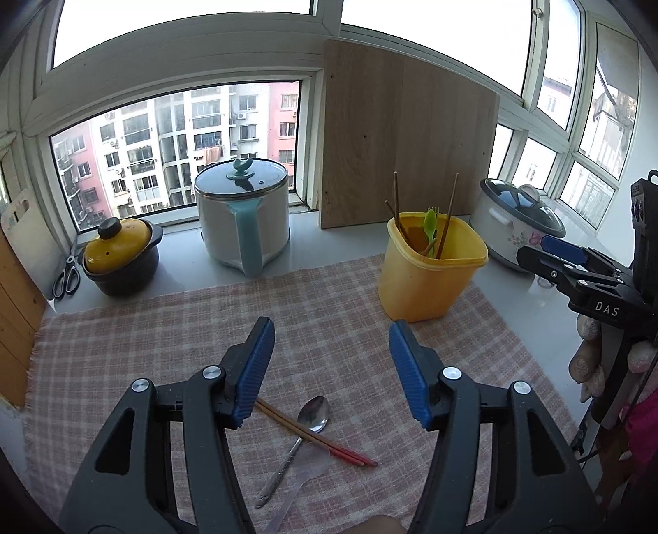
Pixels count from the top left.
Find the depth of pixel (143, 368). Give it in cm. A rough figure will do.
26 cm

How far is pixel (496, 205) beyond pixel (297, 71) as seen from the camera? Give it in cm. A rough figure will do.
7 cm

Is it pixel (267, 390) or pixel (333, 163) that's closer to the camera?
pixel (267, 390)

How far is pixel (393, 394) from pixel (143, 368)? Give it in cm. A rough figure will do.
35 cm

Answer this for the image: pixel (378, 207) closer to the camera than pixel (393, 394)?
no

